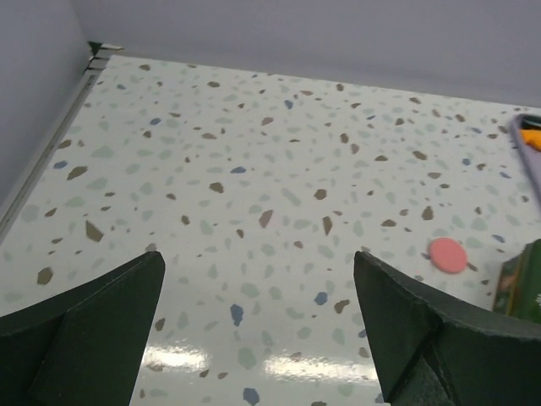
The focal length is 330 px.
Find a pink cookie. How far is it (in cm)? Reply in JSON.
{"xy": [447, 255], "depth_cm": 38.5}
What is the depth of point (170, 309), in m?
0.32
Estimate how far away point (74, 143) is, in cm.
42.7
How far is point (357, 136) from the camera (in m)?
0.49
